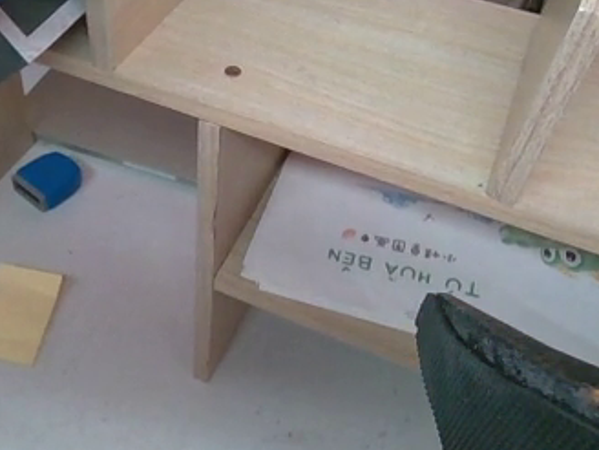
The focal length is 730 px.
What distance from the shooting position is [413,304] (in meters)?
0.41

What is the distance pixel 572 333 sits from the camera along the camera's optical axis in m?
0.40

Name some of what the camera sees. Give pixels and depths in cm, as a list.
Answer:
- bookshelf [404,46]: 36.8 cm
- booklet [477,275]: 41.9 cm

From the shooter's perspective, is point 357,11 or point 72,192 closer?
point 357,11

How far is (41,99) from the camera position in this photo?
26.29 inches

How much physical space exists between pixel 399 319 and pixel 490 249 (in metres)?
0.07

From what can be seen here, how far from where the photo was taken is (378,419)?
0.51 metres

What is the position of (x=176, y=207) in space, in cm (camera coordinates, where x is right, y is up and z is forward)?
(-10.5, 1.5, 60.9)

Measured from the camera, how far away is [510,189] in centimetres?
29.8

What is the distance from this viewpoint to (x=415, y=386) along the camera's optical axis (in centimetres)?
52.6

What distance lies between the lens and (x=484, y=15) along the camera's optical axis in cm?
39.4

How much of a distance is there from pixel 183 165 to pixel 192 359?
0.19m

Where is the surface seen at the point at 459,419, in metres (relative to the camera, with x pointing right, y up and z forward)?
(0.028, -0.034, 0.132)

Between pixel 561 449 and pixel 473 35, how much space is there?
0.31m

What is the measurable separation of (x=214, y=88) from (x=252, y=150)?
2.75 inches

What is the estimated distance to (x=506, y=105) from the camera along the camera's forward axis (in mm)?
346

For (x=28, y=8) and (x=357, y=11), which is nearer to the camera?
(x=28, y=8)

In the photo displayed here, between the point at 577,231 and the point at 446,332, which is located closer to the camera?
the point at 446,332
